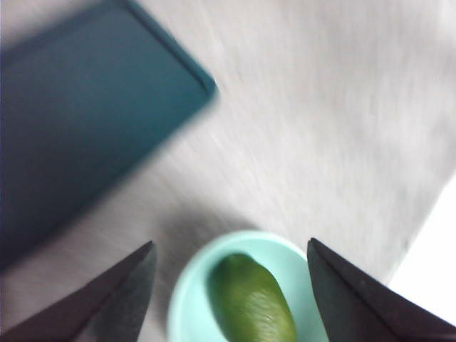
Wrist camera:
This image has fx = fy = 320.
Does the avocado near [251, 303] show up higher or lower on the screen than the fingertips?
lower
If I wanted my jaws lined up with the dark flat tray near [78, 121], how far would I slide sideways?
left: 13.6 cm
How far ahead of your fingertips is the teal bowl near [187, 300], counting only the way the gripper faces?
9.9 cm
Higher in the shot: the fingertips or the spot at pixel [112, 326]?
the fingertips
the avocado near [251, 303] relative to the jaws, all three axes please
right: 1.2 cm, down: 9.6 cm and forward: 7.6 cm
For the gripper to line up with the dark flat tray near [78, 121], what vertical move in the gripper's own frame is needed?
up: 1.2 cm
